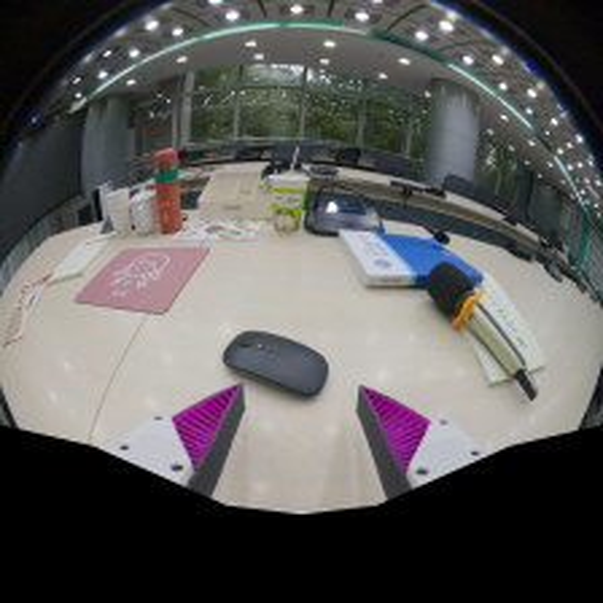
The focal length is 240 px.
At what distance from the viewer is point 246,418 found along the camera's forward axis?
0.195m

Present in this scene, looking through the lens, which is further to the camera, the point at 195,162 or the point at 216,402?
the point at 195,162

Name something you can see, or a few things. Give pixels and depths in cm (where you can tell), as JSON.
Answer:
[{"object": "dark bag", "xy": [340, 211], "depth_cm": 57.4}, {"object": "red bottle", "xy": [168, 189], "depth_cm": 46.0}, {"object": "green-labelled cup", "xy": [289, 203], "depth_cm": 47.1}, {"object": "pale table", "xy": [162, 351], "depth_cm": 24.3}, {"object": "dark grey computer mouse", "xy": [273, 362], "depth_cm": 22.5}, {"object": "yellow-green booklet", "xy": [523, 340]}]

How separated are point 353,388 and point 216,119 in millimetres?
5619

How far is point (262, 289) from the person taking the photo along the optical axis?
14.05 inches

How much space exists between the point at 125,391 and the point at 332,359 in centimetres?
24.3

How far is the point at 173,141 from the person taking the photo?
3.702 meters

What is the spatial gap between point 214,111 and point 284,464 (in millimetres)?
5733

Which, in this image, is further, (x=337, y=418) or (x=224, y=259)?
(x=224, y=259)

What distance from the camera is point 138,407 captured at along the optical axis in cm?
17.9

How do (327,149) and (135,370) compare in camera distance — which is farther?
(327,149)

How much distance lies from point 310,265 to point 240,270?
12.6 centimetres

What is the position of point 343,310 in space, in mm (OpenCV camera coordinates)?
(58, 14, 329)

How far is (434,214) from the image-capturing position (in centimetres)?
288.7

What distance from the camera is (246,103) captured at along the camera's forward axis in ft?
11.629

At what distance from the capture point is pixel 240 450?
0.550ft

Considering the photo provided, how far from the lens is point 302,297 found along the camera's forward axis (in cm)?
34.8

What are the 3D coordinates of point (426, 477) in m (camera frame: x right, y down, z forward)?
(0.045, 0.064, 0.056)
